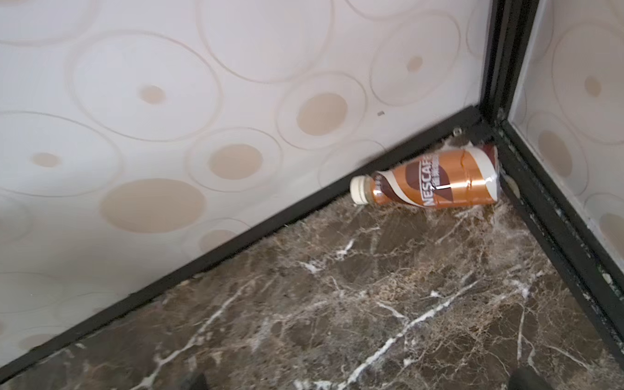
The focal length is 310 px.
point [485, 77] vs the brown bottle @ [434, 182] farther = Point [485, 77]
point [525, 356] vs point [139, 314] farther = Point [139, 314]
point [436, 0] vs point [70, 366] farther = Point [70, 366]
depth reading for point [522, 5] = 265 millimeters
